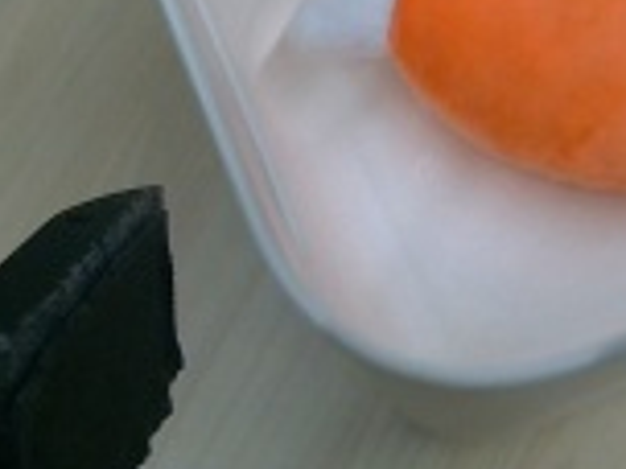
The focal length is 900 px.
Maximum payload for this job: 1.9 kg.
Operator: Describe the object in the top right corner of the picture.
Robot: It is an orange object with a rounded edge, only partly in view.
Operator: If I'm looking through this camera, how far away is the spot at pixel (310, 397)?
Robot: 27.7 centimetres.
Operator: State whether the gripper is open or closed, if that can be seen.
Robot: It can't be told from this photo, as only one dark piece is visible at the left edge.
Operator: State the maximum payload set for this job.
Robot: 1.9 kg
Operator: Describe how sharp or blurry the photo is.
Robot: Blurry and low resolution
Operator: Checking: how far is the spot at (603, 63) from my camera right now?
Robot: Looks like 22.8 centimetres.
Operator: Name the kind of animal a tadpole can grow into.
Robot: A tadpole can grow into a frog or a toad.
Operator: what's the gap in depth from the spot at pixel (389, 339) to the spot at pixel (10, 207)
Robot: Depth difference is 4.3 centimetres.
